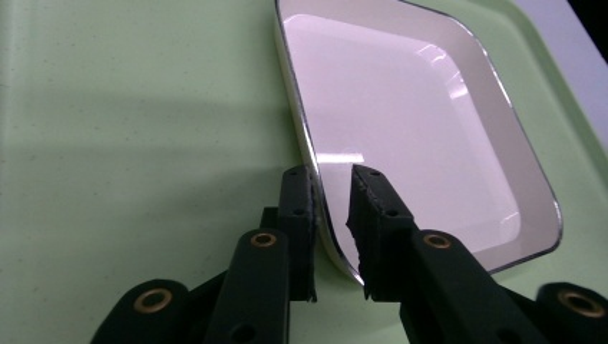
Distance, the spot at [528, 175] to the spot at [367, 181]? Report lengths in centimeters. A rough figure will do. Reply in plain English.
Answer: Somewhere around 15 cm.
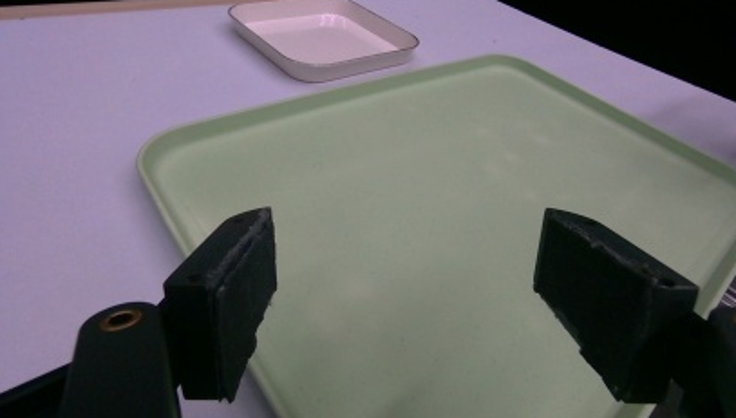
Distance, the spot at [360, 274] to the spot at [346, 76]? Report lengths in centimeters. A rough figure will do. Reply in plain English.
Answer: Somewhere around 22 cm.
